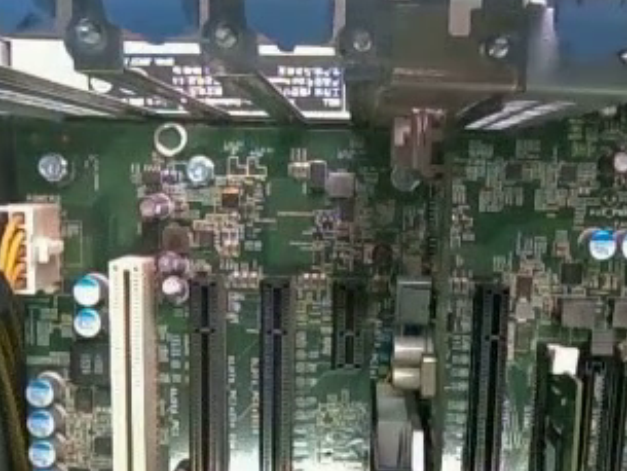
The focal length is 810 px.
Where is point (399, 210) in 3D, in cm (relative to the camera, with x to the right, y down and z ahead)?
(2.5, -0.7, 23.3)

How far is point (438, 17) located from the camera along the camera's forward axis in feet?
0.400

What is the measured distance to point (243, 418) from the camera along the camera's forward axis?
238mm

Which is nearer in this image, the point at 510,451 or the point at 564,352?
the point at 564,352

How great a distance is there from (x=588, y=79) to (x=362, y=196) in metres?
0.117

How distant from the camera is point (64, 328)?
9.41 inches

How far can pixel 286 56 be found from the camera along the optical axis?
12.5 centimetres

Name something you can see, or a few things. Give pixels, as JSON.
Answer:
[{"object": "gpu", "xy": [412, 418]}]

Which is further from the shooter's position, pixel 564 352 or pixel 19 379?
pixel 19 379

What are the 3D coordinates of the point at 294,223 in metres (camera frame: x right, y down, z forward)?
(-0.005, -0.003, 0.235)

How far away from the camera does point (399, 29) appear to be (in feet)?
0.402

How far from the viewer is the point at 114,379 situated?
22.8 centimetres

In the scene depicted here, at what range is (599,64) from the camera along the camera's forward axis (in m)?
0.120

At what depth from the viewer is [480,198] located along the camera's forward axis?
0.758ft

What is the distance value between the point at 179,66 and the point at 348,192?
0.346 ft

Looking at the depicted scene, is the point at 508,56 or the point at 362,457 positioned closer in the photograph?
the point at 508,56

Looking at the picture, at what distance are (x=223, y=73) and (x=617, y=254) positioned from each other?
14.5 cm

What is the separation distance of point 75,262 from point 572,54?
0.538ft
